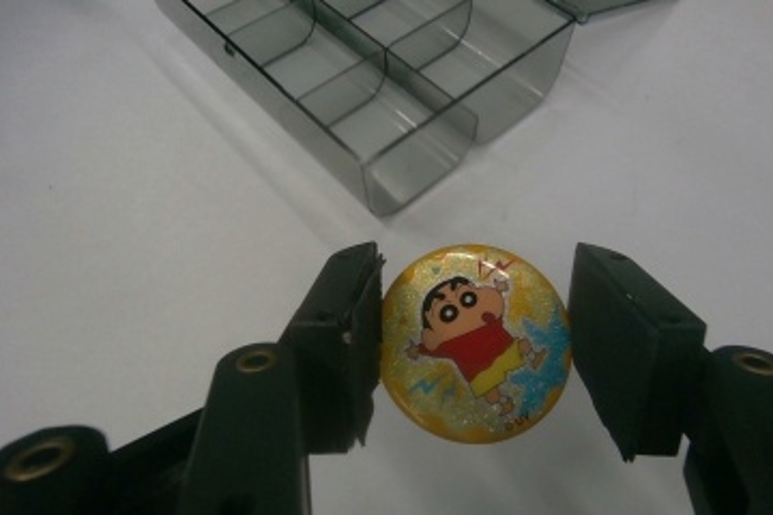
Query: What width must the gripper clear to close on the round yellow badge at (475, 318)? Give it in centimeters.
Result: About 3.5 centimeters
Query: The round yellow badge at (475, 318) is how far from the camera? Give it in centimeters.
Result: About 8.9 centimeters
